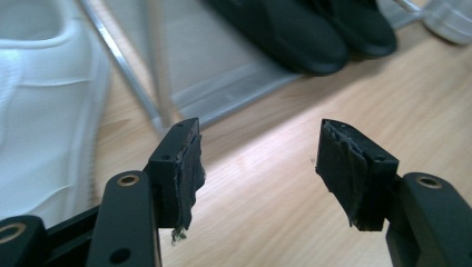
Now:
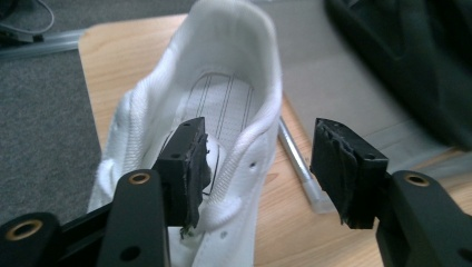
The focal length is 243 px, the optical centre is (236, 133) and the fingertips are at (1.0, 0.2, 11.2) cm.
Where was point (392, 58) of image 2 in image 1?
[235, 4]
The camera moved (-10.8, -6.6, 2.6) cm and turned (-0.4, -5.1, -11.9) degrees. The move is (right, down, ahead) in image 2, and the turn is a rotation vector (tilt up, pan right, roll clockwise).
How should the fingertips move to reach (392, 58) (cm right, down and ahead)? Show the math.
In image 1: (235, 4)
Lens distortion: small
With the camera's turn undone = (235, 4) rotated by (0.4, 5.1, 11.9) degrees = (284, 6)
Parallax in x = 284 - 392 = -108 px
Pixels from centre = 284 - 236 = 48 px
Depth = (focal length * move right - pixels from centre * move ahead) / parallax = (243 * (-10.8) - 48 * 2.6) / (-108) = (-2624.4 - 124.8) / (-108) = -2749.2 / (-108) = 25.5 cm
Right of the camera: about 16.7 cm
Down from the camera: about -8.0 cm
Offset = (right, down, depth) - fingertips = (16.7, -8.0, 25.5) - (1.0, 0.2, 11.2) = (15.7, -8.2, 14.3) cm
If I closed now, would that point be between the fingertips? no
